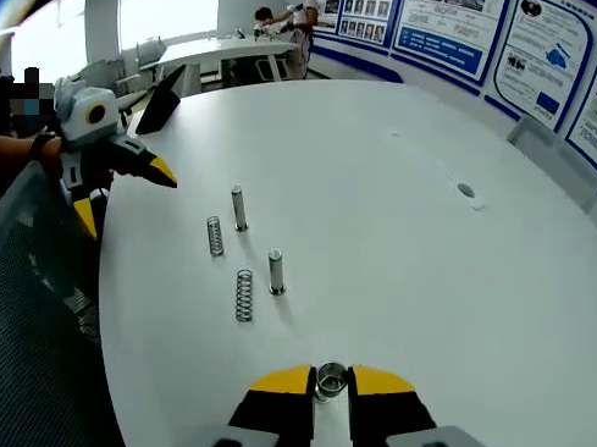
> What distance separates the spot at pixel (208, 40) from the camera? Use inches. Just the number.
98.5
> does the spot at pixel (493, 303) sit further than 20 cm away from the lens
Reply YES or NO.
YES.
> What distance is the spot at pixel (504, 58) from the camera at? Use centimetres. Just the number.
122.3
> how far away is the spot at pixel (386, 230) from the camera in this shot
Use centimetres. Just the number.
32.2
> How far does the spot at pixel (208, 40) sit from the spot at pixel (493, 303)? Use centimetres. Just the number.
359.8
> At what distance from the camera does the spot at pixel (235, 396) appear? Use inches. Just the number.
7.0
